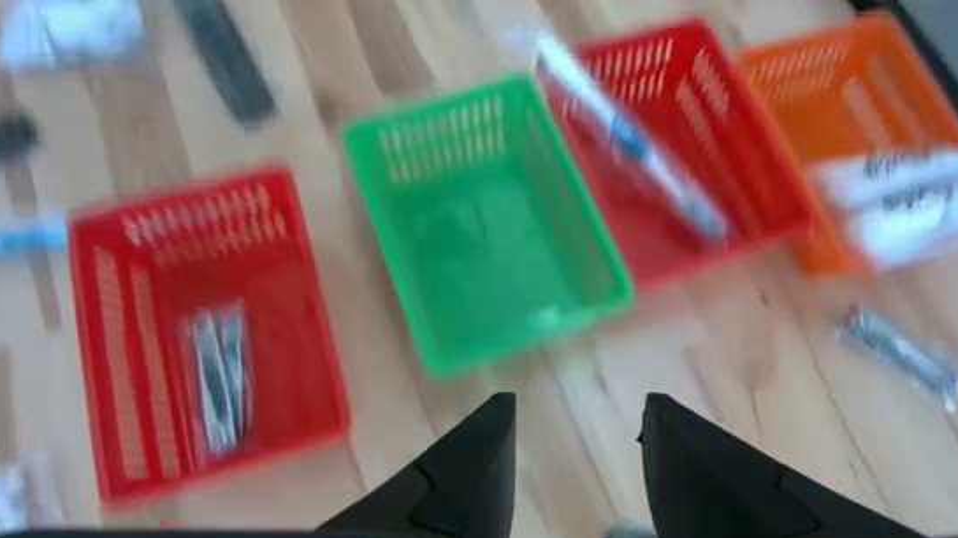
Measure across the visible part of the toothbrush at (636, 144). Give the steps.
Real span ≈ 16.3 cm
Edges: (534, 34), (723, 237)
Apparent span = √((723 − 534)² + (237 − 34)²) = 277 px
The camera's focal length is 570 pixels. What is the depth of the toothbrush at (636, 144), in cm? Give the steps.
Distance = focal length × real span ÷ apparent span = 570 × 16.3 ÷ 277 = 33.5 cm
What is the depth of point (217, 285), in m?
0.34
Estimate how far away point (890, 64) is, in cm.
36.3
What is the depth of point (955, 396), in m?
0.35
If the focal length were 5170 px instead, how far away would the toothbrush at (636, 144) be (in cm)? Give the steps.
Distance = focal length × real span ÷ apparent span = 5170 × 16.3 ÷ 277 = 304.2 cm
